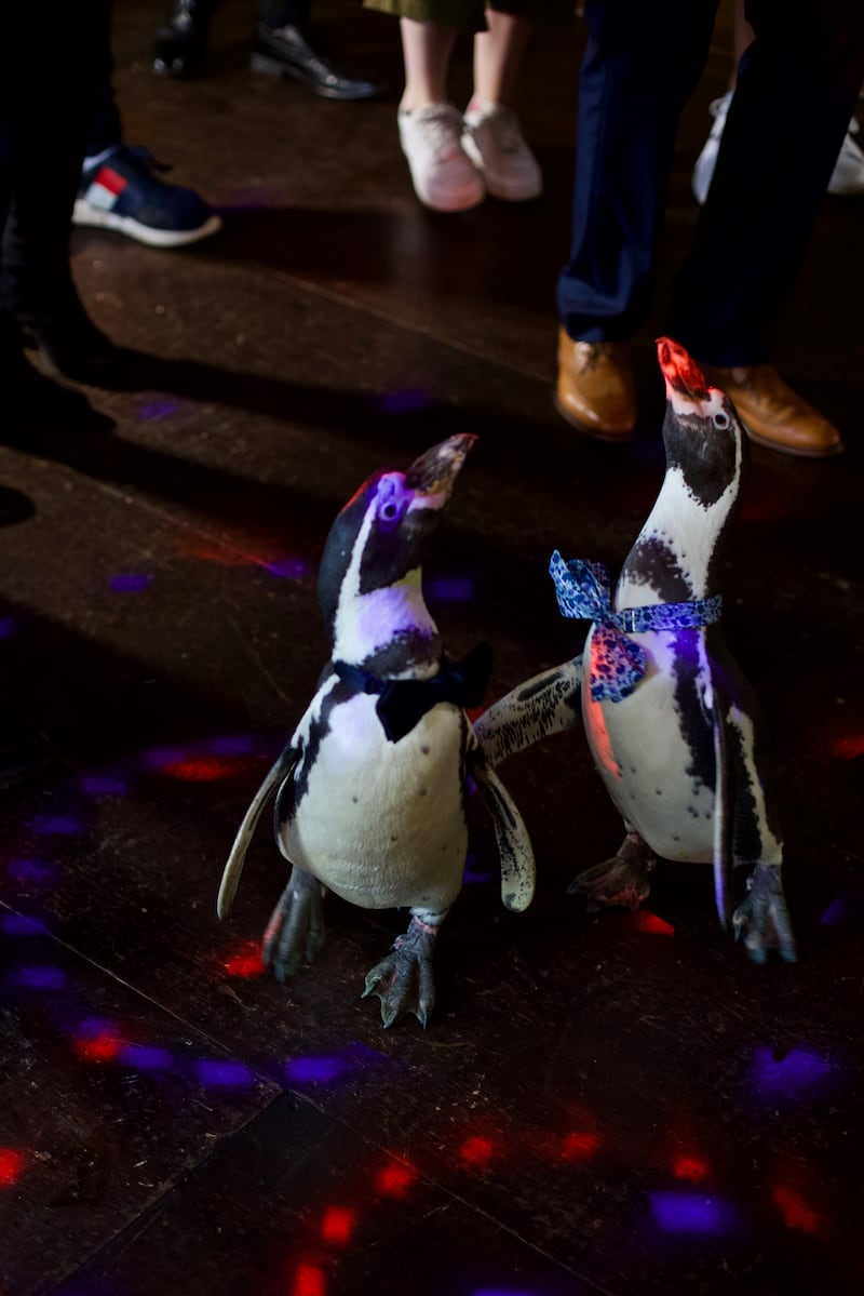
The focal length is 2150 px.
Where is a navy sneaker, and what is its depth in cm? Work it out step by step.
Position in the image: (142, 201)
Edge pixels: (82, 177), (220, 228)
Size in the image = √((220 - 82)² + (228 - 177)²) = 147 px
True size ≈ 18.1 cm
Depth = focal length · true size / size in the image = 2150 · 18.1 / 147 = 264.7 cm
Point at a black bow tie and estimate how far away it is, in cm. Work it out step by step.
Position in the image: (422, 691)
Edge pixels: (351, 687), (488, 677)
Size in the image = √((488 - 351)² + (687 - 677)²) = 137 px
True size ≈ 10.1 cm
Depth = focal length · true size / size in the image = 2150 · 10.1 / 137 = 158.5 cm
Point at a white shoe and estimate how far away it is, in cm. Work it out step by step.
Position in the image: (710, 148)
Edge pixels: (697, 201), (728, 90)
Size in the image = √((728 - 697)² + (201 - 90)²) = 115 px
True size ≈ 15.1 cm
Depth = focal length · true size / size in the image = 2150 · 15.1 / 115 = 282.3 cm
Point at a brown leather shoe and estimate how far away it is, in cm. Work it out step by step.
Position in the image: (774, 411)
Edge pixels: (701, 364), (838, 454)
Size in the image = √((838 - 701)² + (454 - 364)²) = 164 px
True size ≈ 17.6 cm
Depth = focal length · true size / size in the image = 2150 · 17.6 / 164 = 230.7 cm
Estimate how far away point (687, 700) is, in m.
1.633
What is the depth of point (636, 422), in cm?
236.3
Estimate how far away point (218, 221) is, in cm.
269.6
